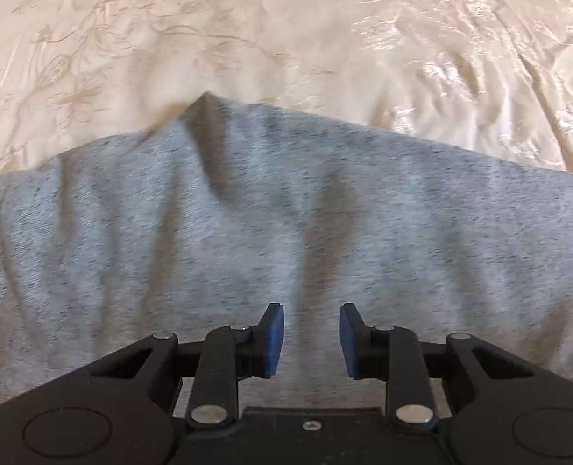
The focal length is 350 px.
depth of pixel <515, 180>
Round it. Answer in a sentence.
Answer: The camera is separated from pixel <515, 180> by 24 cm.
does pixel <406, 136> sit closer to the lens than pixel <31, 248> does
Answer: No
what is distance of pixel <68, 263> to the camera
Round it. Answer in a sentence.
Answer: The estimated depth of pixel <68, 263> from the camera is 19 cm.
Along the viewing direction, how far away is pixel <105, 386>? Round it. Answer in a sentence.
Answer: Pixel <105, 386> has a depth from the camera of 6 cm.
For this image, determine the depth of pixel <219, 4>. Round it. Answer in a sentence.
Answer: The estimated depth of pixel <219, 4> from the camera is 31 cm.
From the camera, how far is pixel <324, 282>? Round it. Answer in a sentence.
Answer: Looking through the camera, pixel <324, 282> is about 20 cm away.
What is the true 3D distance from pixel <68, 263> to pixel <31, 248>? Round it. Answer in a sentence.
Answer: The Euclidean distance from pixel <68, 263> to pixel <31, 248> measures 4 cm.
